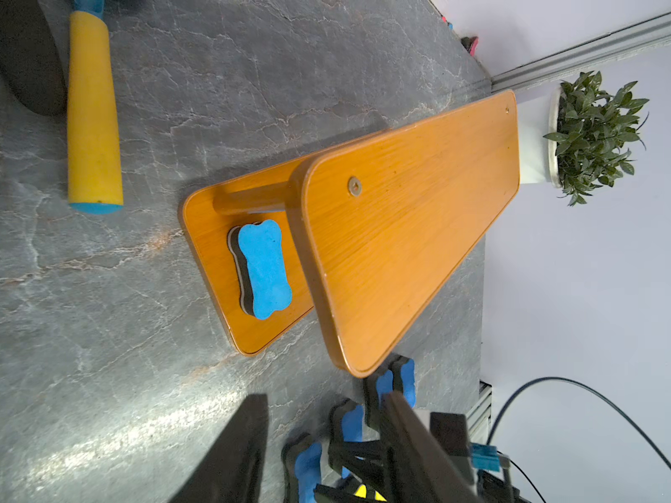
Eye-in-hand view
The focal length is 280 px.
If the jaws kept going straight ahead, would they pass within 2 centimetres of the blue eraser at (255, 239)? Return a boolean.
False
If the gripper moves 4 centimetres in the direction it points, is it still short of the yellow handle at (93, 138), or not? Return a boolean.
True
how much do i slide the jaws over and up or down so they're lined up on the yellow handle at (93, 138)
Left by 12.4 centimetres, up by 6.8 centimetres.
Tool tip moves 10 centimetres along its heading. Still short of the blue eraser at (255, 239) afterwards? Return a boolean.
True
